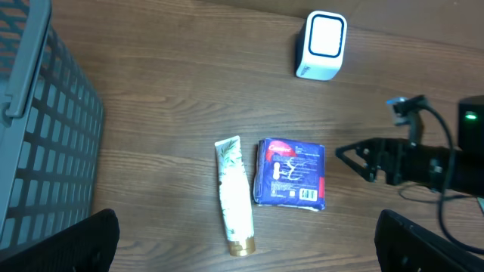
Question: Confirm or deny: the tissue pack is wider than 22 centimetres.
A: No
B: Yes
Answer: A

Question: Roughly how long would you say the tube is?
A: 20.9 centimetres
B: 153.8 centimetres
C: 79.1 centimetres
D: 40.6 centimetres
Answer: A

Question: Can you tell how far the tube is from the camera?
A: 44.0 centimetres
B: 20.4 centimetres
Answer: A

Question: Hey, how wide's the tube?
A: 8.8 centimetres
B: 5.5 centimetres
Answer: B

